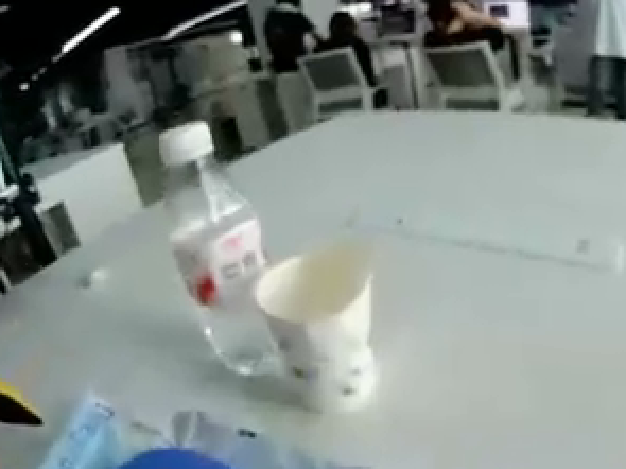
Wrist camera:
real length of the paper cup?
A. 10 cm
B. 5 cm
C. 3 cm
A
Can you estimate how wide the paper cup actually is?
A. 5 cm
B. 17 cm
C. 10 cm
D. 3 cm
A
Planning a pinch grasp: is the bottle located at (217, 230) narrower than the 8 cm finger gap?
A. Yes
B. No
A
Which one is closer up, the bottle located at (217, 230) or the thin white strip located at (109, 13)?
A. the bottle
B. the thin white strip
A
